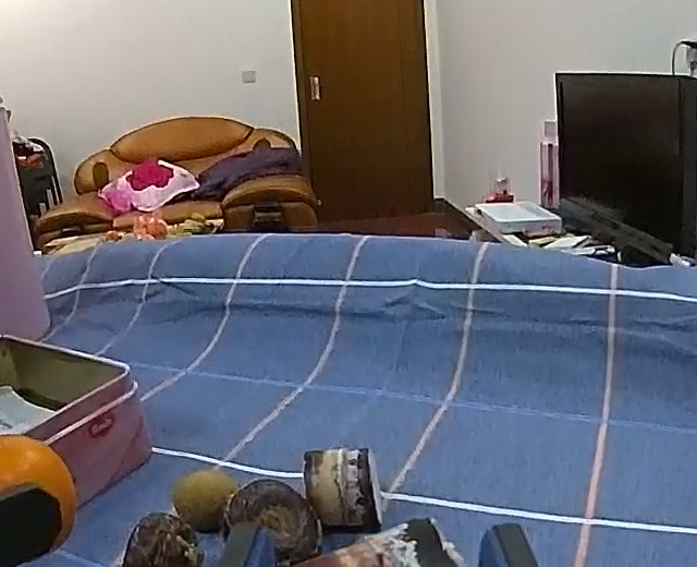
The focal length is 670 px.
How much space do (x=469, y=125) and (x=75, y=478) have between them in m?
3.785

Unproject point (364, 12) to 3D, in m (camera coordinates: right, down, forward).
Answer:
(0.095, -1.861, 4.319)

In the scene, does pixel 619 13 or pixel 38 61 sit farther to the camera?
pixel 38 61

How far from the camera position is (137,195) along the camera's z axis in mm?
3451

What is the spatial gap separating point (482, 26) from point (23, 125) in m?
3.050

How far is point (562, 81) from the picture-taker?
2069 millimetres

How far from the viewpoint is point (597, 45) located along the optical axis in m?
2.122

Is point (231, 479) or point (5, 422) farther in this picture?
point (5, 422)

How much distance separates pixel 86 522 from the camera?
280mm

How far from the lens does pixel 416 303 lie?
0.431 meters

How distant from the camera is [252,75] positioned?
169.82 inches

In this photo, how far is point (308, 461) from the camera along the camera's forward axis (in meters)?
0.270

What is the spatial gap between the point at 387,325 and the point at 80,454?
21.2 cm

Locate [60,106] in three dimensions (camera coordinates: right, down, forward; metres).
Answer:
(-1.951, -1.249, 4.160)

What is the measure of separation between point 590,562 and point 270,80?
14.471ft

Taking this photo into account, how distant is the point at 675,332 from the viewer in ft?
1.171

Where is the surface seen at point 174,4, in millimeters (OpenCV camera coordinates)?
(-1156, -1885, 4106)

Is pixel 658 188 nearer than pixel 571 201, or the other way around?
pixel 658 188

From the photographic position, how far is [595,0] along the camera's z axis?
2073 mm

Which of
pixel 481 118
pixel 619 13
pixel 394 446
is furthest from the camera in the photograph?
pixel 481 118

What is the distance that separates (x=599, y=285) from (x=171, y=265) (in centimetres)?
33.2

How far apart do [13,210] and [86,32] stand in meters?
4.188

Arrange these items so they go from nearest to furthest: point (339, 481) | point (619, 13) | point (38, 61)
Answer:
point (339, 481)
point (619, 13)
point (38, 61)
